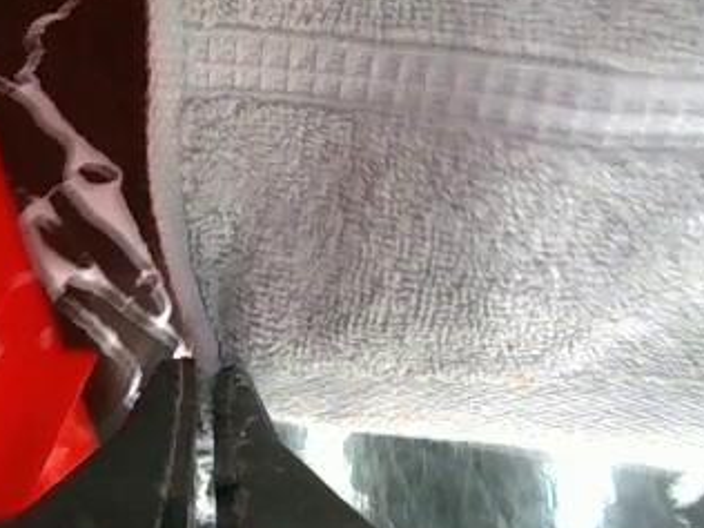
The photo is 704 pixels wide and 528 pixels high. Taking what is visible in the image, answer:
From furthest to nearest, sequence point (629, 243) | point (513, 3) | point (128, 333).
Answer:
1. point (128, 333)
2. point (629, 243)
3. point (513, 3)

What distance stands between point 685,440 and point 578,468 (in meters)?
0.02

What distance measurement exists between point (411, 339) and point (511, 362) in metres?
0.02

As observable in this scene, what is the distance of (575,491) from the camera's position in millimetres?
188

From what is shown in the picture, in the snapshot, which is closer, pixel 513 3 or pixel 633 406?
pixel 513 3

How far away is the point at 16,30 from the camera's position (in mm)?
137

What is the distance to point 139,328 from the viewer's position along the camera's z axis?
17.7cm

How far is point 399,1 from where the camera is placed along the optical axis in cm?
12.4

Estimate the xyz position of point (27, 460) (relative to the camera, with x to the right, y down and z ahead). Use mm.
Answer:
(-55, 33, 140)

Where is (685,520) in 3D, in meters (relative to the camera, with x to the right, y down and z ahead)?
(0.068, 0.053, 0.190)

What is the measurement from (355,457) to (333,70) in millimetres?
90

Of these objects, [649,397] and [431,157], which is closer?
[431,157]

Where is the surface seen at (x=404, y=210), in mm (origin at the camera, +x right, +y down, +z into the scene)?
(8, -8, 139)

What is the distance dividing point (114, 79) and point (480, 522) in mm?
125

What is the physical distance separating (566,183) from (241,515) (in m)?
0.08

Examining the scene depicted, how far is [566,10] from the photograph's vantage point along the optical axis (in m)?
0.13

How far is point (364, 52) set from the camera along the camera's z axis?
4.98 inches

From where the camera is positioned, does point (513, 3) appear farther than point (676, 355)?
No

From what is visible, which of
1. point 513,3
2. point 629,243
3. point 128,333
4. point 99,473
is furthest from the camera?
point 128,333

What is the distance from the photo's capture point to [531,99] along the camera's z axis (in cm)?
13.3

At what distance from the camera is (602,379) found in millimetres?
161

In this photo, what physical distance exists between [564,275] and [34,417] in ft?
0.31

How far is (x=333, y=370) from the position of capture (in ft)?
0.50
